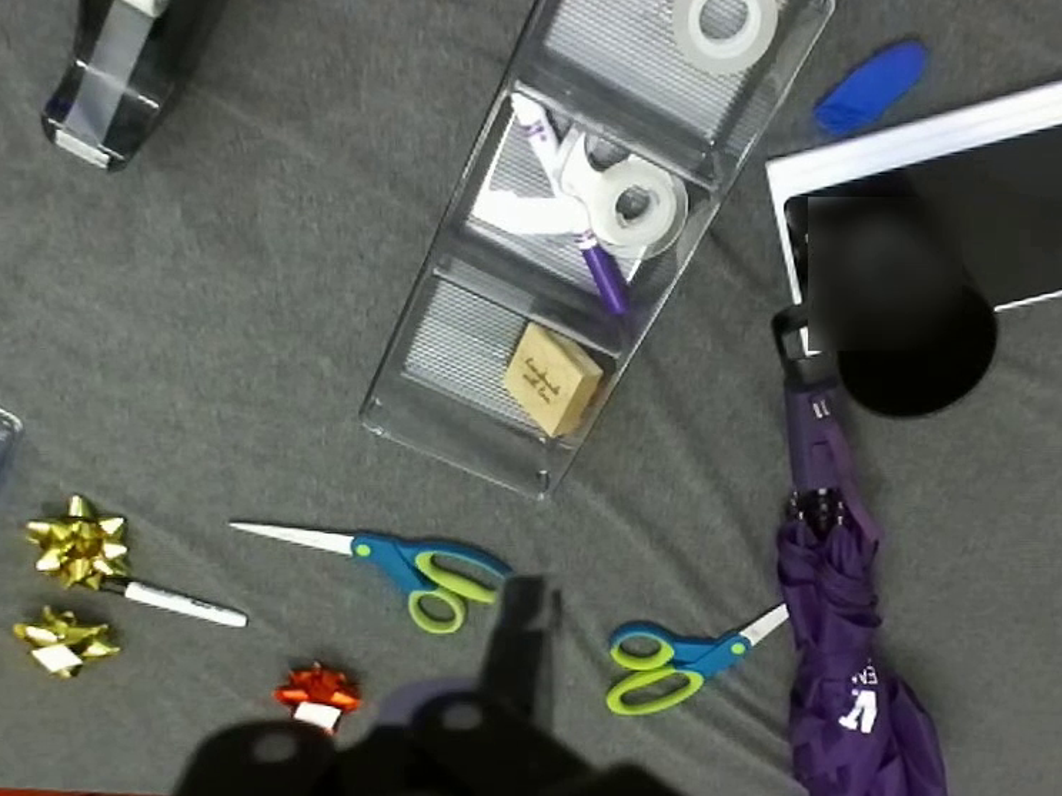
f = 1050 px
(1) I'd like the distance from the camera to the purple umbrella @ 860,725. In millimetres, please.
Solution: Looks like 776 millimetres.
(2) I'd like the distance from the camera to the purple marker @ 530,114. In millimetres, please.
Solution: Looks like 577 millimetres.
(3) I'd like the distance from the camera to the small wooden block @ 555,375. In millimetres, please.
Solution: Looks like 630 millimetres.
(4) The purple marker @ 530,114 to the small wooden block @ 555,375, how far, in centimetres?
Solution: I'd say 14.8 centimetres.
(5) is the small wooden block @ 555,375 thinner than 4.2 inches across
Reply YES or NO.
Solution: YES
